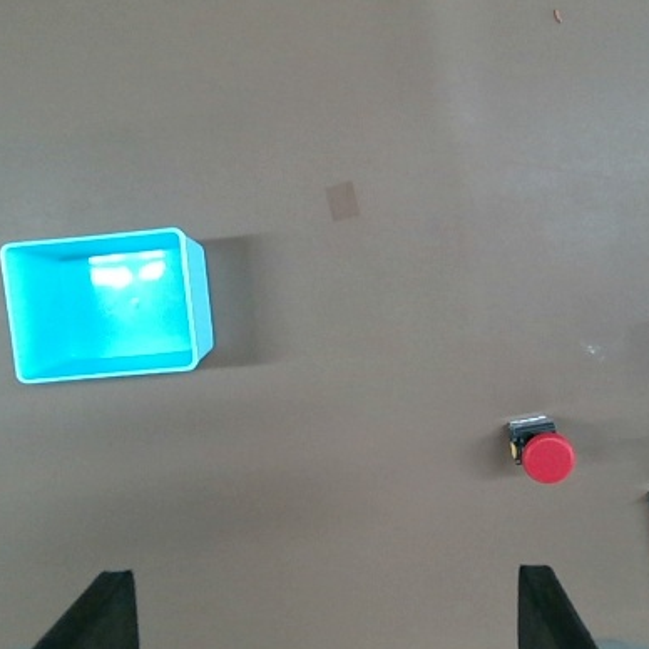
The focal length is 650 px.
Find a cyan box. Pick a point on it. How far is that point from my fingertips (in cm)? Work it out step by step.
Where the fingertips would meet: pixel (330, 583), depth ~ 16.4 cm
Cyan box: pixel (106, 305), depth ~ 56.4 cm
Ahead = object depth - fingertip depth = 56.4 - 16.4 = 40.0 cm
Right of the fingertips ~ -22.1 cm
Down from the fingertips ~ -9.1 cm
Straight-line distance = sqrt(ahead**2 + right**2 + down**2) = sqrt(40.0**2 + (-22.1)**2 + (-9.1)**2) = 46.6 cm
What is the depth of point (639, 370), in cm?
55.2
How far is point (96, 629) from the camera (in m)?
0.13
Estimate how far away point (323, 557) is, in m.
0.58
